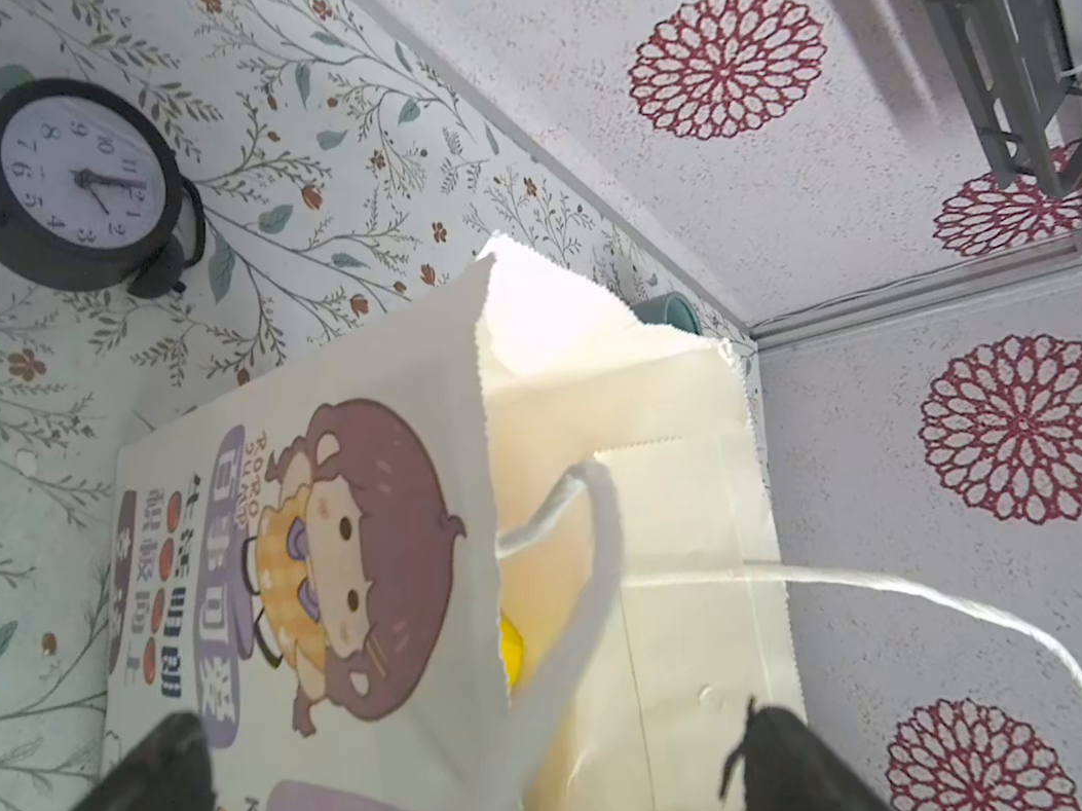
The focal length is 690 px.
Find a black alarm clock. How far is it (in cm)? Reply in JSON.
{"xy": [68, 183], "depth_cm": 32.3}
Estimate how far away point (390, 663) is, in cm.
16.0
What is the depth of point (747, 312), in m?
1.000
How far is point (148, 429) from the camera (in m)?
0.353
